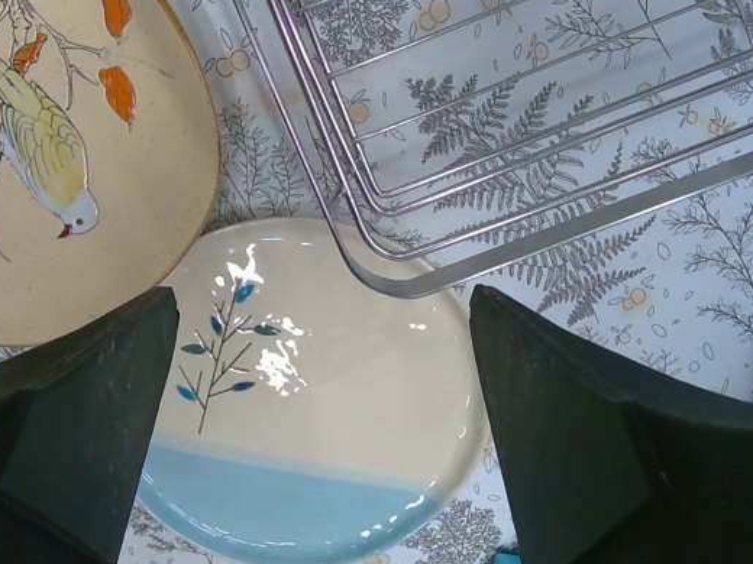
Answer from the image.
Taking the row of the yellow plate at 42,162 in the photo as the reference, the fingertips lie below it.
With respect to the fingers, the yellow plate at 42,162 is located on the left.
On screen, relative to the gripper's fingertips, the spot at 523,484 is lower.
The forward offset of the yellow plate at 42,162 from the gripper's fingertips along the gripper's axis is 11.5 centimeters.
